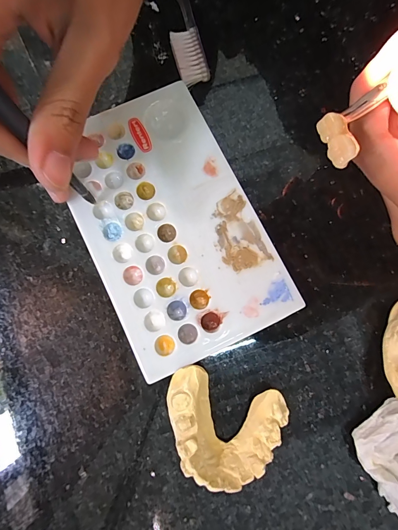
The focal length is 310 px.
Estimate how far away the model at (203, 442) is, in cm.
15.7
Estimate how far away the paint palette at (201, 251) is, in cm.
18.1
